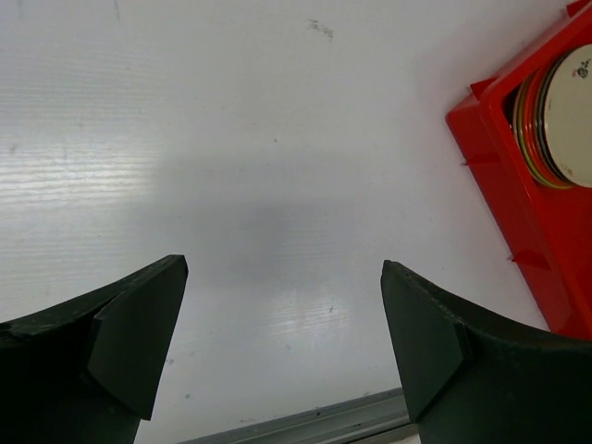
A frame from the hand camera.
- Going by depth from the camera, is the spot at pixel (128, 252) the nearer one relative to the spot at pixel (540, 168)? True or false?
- True.
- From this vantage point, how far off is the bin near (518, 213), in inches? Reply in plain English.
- From the viewpoint of this photo, the bin near (518, 213) is 15.2 inches away.
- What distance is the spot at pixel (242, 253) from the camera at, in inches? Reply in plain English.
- The spot at pixel (242, 253) sits 13.3 inches from the camera.
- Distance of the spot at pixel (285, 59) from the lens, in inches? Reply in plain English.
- The camera is separated from the spot at pixel (285, 59) by 13.0 inches.
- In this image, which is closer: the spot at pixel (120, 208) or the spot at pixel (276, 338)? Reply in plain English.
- Of the spot at pixel (120, 208) and the spot at pixel (276, 338), the shallower in depth is the spot at pixel (120, 208).
